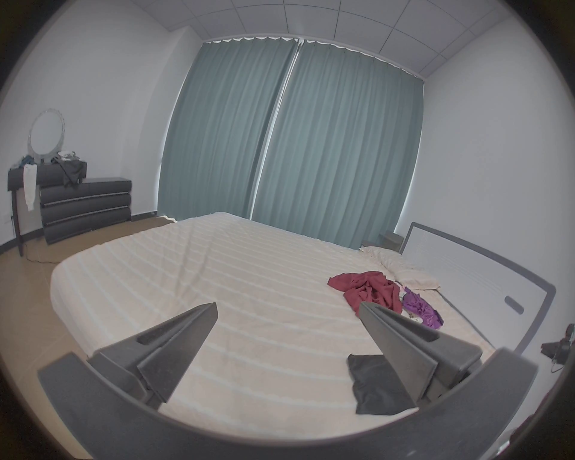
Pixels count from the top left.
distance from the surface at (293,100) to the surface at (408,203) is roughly 1.81 m
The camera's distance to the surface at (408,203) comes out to 1.53 m.
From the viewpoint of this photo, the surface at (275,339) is 0.39 m away.
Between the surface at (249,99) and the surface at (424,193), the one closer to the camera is the surface at (424,193).
